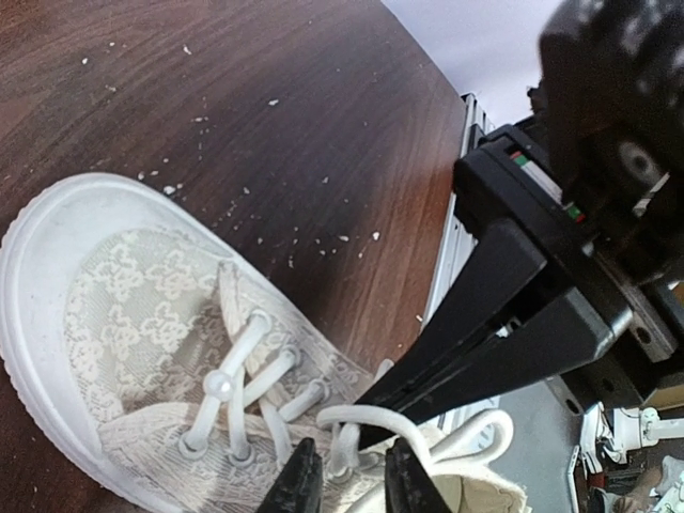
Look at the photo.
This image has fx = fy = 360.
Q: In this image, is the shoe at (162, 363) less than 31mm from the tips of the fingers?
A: No.
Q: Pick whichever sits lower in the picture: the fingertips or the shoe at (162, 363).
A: The fingertips.
